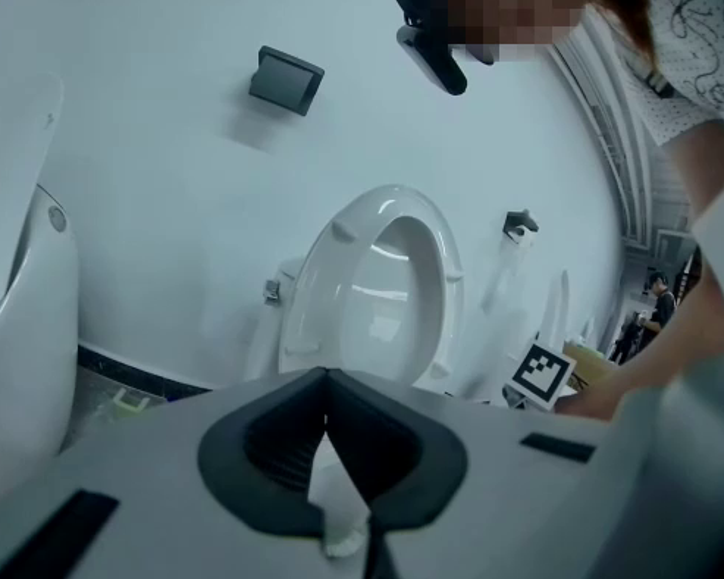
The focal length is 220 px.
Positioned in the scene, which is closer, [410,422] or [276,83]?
[410,422]

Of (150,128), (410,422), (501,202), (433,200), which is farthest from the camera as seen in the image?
(501,202)

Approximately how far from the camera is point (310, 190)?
0.566 meters

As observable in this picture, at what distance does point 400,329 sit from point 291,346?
0.766 feet

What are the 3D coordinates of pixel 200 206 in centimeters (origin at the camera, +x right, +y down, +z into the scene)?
(-41.8, -21.3, 45.7)

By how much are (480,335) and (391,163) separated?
92.7cm

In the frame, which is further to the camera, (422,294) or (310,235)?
(310,235)

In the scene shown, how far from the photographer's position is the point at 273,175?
51.4cm

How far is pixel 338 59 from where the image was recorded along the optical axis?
47.3 cm

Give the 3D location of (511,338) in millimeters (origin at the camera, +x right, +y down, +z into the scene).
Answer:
(916, 311, 1273)

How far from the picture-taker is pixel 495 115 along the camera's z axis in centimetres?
77.6

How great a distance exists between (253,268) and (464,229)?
2.574ft

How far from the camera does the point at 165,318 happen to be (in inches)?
19.37

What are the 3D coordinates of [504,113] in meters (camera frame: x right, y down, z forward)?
(0.714, -0.790, 0.798)

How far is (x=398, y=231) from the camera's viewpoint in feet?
1.347

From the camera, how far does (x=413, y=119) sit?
0.628 meters

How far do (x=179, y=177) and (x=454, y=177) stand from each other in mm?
904

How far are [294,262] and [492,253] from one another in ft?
3.023

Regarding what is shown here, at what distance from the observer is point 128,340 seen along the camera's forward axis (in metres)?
0.455

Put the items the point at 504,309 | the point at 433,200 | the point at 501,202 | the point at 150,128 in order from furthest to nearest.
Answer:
the point at 504,309 > the point at 501,202 > the point at 433,200 > the point at 150,128

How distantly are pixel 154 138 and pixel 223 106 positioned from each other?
212 millimetres

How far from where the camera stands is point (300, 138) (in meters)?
0.512

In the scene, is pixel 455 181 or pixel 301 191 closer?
pixel 301 191
